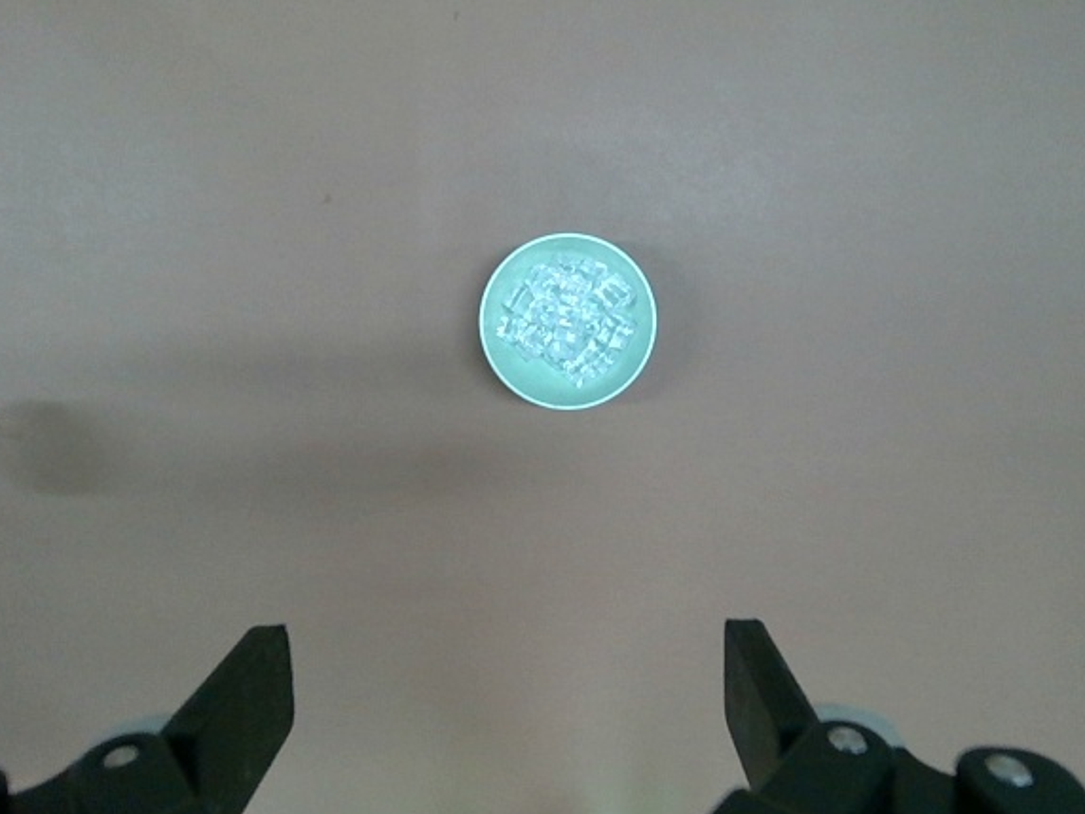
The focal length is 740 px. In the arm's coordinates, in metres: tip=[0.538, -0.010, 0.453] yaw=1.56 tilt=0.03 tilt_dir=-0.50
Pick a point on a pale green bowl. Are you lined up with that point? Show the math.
Pale green bowl: at (537, 382)
Spot straight below the gripper: (545, 364)
Error right in the image ≈ -0.007 m
Error up in the image ≈ -0.013 m
Image right, in the arm's axes = (cos(yaw), sin(yaw)) = (cos(1.56), sin(1.56)) = (0.011, 1.000)
Image up, in the arm's axes = (-sin(yaw), cos(yaw)) = (-1.000, 0.011)
Move = error right * image right + error up * image up = -0.007 * (0.011, 1.000) + (-0.013) * (-1.000, 0.011) = (0.013, -0.007) m
New position = tip + move = (0.538, -0.010) + (0.013, -0.007) = (0.551, -0.017) m
Length of the move = sqrt(0.013^2 + (-0.007)^2) = 0.015 m
Lined up (within 0.02 m)? 0.015 < 0.02, so yes
